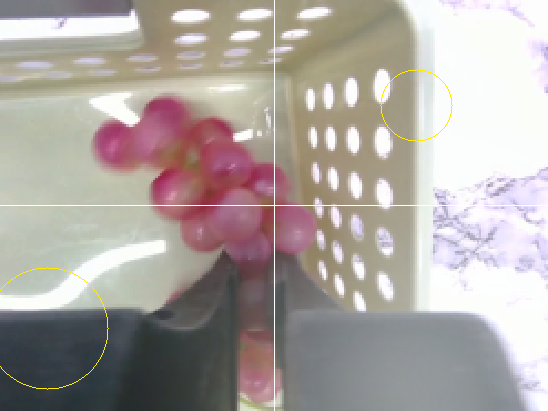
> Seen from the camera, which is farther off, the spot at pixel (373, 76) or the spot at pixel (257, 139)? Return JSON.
{"value": "spot at pixel (257, 139)"}
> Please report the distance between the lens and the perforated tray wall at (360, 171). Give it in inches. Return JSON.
{"value_in": 4.4}
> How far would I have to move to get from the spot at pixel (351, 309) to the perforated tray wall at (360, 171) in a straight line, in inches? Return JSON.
{"value_in": 2.3}
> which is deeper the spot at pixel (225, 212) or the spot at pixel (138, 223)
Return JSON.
{"value": "spot at pixel (138, 223)"}
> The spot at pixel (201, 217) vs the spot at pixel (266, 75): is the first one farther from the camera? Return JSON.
{"value": false}
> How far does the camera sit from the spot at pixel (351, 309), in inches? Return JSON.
{"value_in": 5.4}
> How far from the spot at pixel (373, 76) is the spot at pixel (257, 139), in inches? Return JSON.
{"value_in": 2.7}
